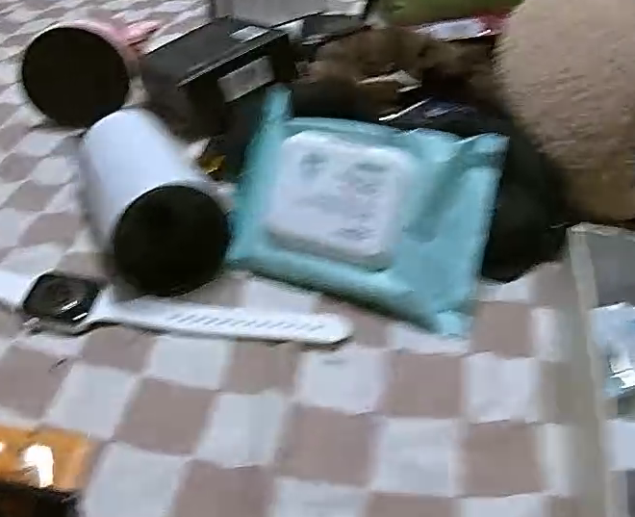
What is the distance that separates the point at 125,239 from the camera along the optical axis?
297mm

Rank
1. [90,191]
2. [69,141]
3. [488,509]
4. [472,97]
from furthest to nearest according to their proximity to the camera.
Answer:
[69,141], [472,97], [90,191], [488,509]

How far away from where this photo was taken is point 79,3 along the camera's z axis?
0.678 m

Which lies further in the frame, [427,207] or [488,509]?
[427,207]

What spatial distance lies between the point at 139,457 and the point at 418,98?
340 millimetres

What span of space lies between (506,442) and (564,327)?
7.7 centimetres

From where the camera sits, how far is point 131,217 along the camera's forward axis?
0.279 metres

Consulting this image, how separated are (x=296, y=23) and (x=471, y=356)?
0.443 metres

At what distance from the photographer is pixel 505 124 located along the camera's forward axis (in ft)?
1.128

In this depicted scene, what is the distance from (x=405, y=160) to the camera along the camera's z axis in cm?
30.1

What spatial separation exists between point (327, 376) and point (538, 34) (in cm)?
24.7

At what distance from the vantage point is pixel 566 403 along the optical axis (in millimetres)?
262

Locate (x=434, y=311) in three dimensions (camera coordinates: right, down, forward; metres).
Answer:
(0.059, 0.025, 0.296)

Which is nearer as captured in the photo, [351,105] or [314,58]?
[351,105]

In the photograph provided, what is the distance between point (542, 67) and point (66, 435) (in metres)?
0.332

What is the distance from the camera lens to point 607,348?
270 millimetres

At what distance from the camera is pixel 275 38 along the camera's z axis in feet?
1.407

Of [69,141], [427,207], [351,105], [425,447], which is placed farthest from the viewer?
[69,141]

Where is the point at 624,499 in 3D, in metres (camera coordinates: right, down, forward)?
(0.121, 0.084, 0.191)

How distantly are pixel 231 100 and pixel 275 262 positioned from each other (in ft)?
0.561

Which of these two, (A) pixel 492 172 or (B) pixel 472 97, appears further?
(B) pixel 472 97

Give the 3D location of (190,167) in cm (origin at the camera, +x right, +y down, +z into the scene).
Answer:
(-6.7, -5.0, 31.3)

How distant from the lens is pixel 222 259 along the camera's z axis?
319 millimetres
